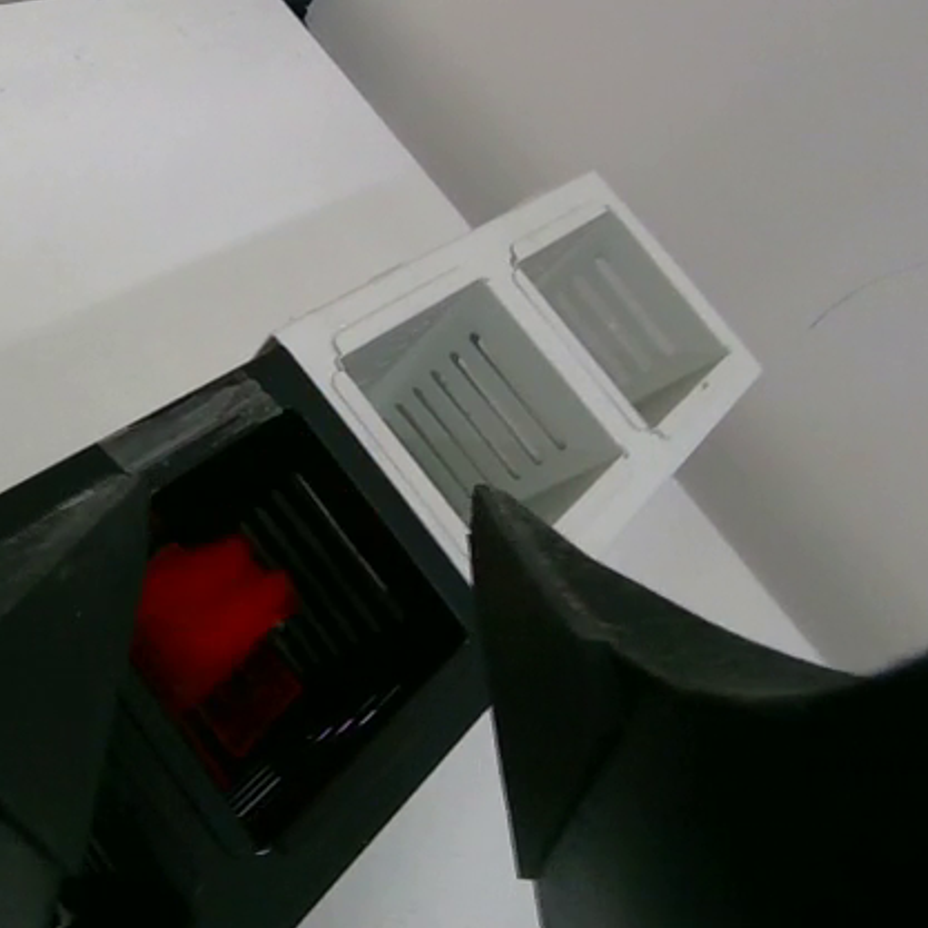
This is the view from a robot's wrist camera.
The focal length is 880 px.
Operator: How far left or right should I steer the arm to line up with the red lego @ (210, 615)?
Robot: left 32 mm
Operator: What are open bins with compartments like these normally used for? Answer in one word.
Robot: Storage
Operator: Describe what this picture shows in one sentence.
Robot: Dark gripper fingers hover over a black bin with something red inside, next to an empty white two-compartment container on a white surface.
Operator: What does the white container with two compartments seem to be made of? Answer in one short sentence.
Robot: It seems to be made of plastic.
Operator: What's the approach-axis offset to the red lego @ (210, 615) from the fingertips?
Robot: about 34 mm
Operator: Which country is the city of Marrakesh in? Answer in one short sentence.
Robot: Marrakesh is in Morocco.
